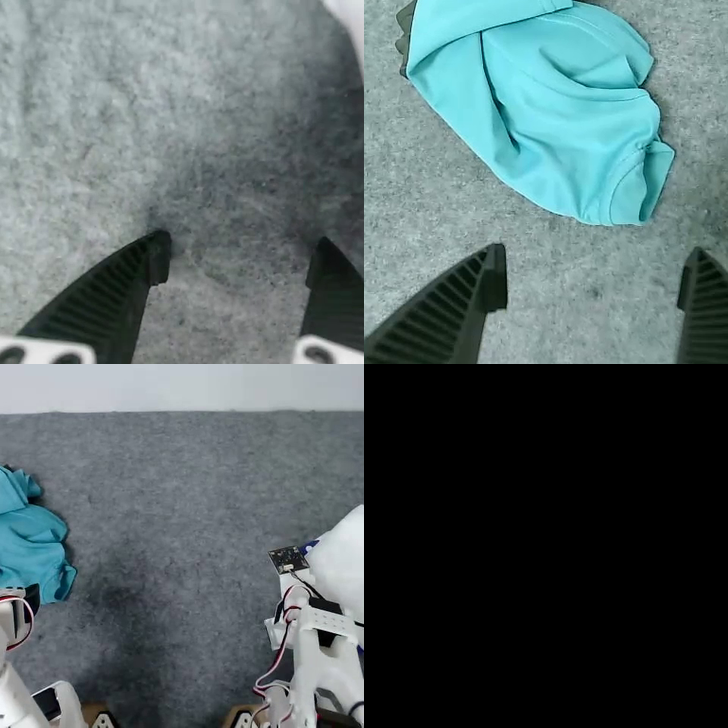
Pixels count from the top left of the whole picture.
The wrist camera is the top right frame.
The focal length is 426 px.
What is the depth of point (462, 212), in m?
0.317
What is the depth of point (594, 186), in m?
0.271
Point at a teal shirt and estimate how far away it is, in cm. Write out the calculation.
Pixel: (543, 90)
Endpoints: (477, 154), (621, 18)
Apparent size = √((621 - 477)² + (154 - 18)²) = 198 px
Real size ≈ 13.6 cm
Distance = focal length · real size / apparent size = 426 · 13.6 / 198 = 29.3 cm
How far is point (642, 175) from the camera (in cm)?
26.4
